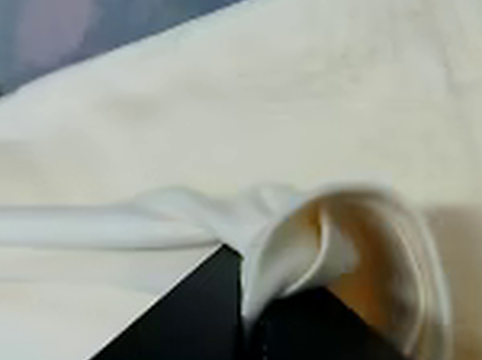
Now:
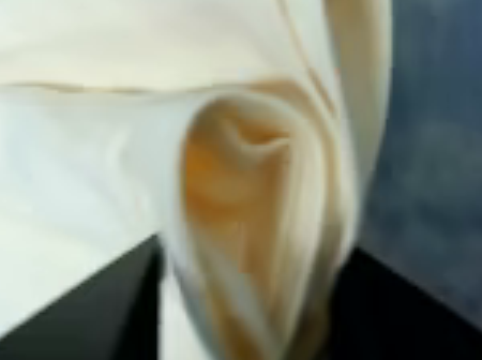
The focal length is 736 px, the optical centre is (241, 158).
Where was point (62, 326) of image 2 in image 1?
on the gripper
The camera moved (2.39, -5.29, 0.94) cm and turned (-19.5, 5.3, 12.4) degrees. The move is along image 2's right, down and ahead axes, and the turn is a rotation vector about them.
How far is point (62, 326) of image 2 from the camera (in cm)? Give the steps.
In image 1: it moves with the camera, so can't triangulate
Depth by eye ≈ 14.6 cm
